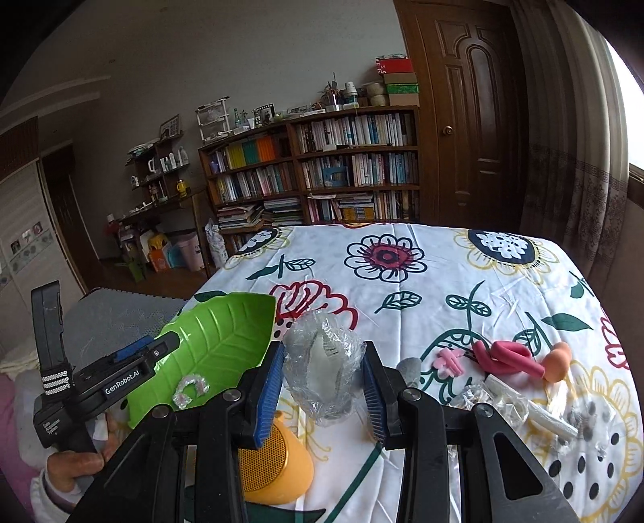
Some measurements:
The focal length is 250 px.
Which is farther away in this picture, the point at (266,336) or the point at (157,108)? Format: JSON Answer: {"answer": "point at (157,108)"}
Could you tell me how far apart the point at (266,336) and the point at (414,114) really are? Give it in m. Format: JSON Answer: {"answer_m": 1.47}
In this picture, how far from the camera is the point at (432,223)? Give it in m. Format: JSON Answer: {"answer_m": 1.61}
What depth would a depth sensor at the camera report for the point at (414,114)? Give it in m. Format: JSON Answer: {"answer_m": 1.13}
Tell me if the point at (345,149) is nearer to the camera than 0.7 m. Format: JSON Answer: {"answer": false}
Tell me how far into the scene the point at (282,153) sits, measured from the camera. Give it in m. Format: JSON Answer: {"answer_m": 1.54}
